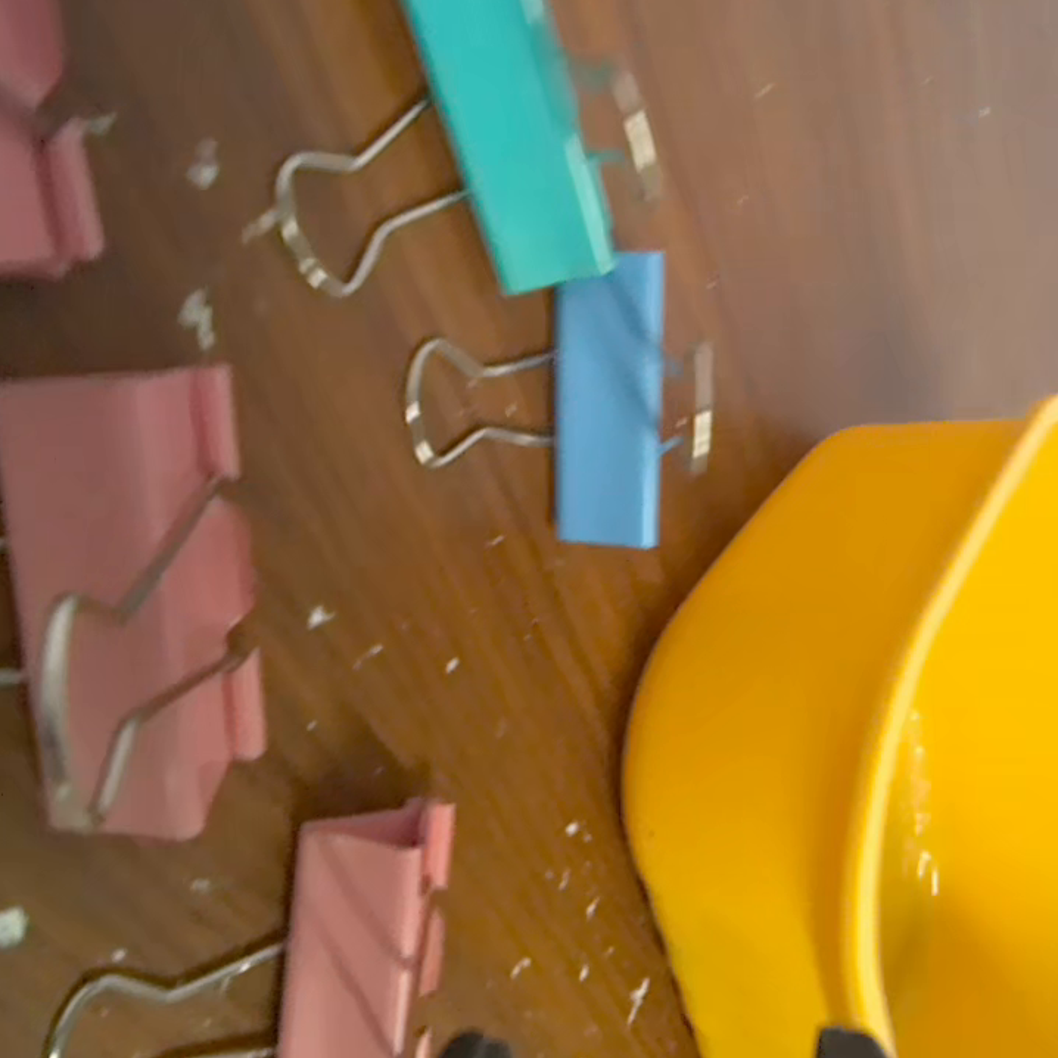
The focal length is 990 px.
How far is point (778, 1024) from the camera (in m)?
0.205
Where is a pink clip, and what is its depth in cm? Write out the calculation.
Pixel: (348, 1054)
Edge pixels: (283, 989), (415, 1001)
Size in the image = √((415 − 283)² + (1001 − 989)²) = 133 px
True size ≈ 2.1 cm
Depth = focal length × true size / size in the image = 990 × 2.1 / 133 = 15.6 cm
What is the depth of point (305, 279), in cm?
15.0
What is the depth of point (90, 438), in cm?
11.2
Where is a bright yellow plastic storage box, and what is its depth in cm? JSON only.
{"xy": [870, 728], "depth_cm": 17.3}
